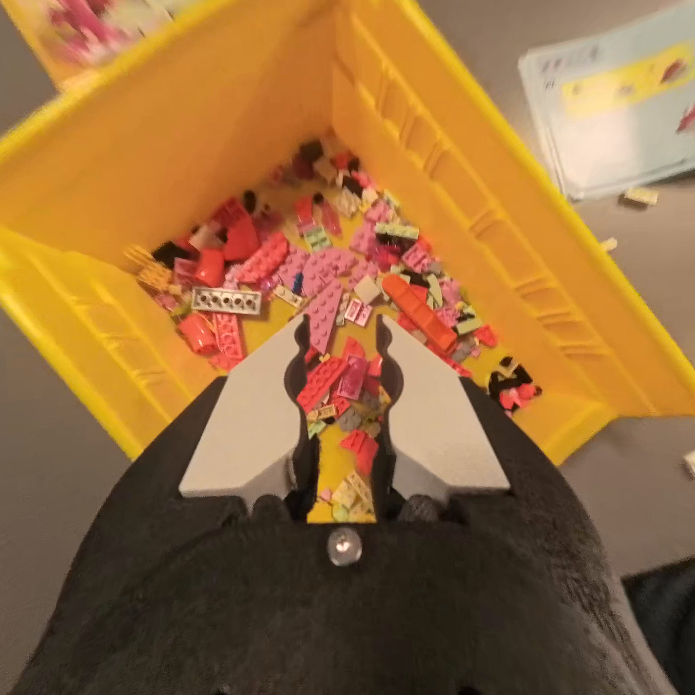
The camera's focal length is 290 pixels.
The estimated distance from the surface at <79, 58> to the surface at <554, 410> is 34.8 centimetres.
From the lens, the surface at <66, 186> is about 13.8 centimetres away.
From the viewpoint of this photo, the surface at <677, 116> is 23.0 centimetres away.
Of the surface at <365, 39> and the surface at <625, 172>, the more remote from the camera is the surface at <625, 172>.
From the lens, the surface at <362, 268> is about 21.8 centimetres away.
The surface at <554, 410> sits 20.3 centimetres from the camera.
